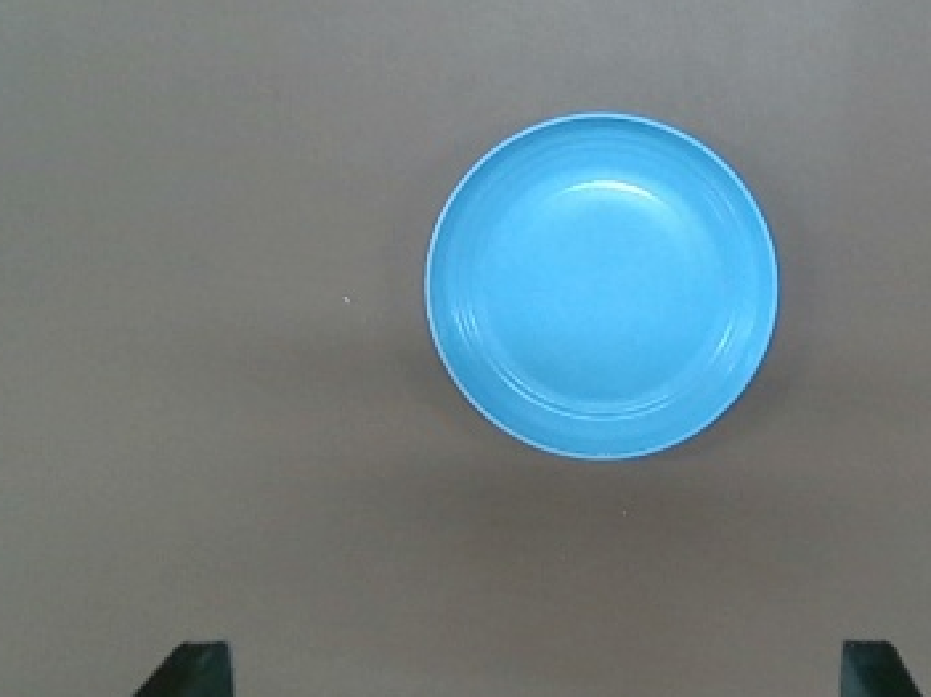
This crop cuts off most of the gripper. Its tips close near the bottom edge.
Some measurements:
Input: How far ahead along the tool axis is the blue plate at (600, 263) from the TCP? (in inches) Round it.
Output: 17 inches
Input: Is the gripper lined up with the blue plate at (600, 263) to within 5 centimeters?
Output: Yep
